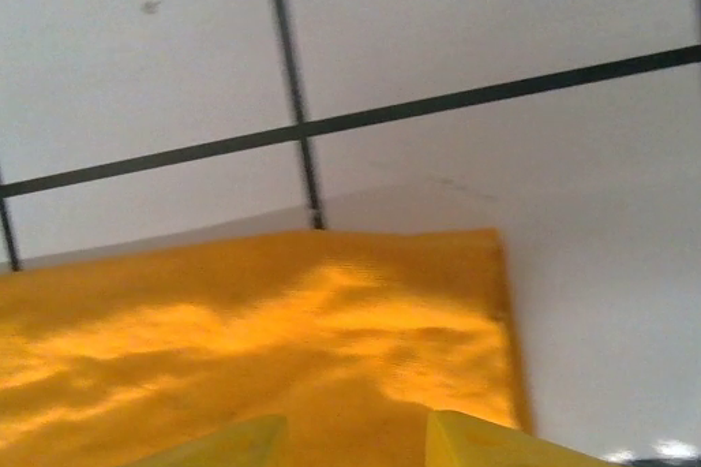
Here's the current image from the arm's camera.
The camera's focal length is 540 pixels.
Question: How much more must the gripper move forward for its fingers to be level with the cloth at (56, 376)? In cm, please. No need to be exact. Just the number.
Answer: 6

Question: How far left or right of the fingertips is the cloth? In cm, please. No need to be exact. Just the number. Count right as positive.
Answer: -9

